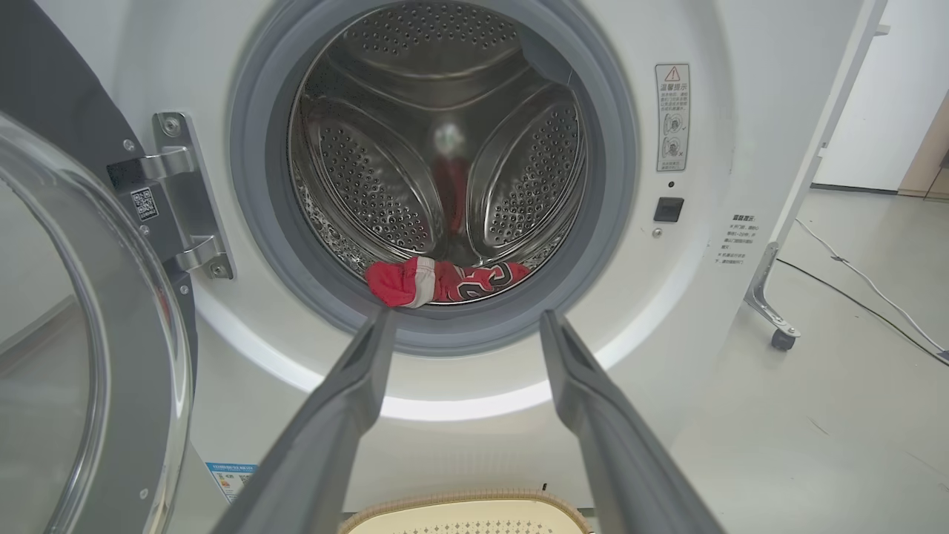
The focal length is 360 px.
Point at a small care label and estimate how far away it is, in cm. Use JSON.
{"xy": [673, 87], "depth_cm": 25.9}
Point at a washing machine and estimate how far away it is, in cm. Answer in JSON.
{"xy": [235, 142], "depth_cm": 26.6}
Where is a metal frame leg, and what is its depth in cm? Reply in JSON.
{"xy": [786, 334], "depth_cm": 87.2}
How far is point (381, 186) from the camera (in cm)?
61.2
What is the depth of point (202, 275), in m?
0.313
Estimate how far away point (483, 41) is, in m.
0.491
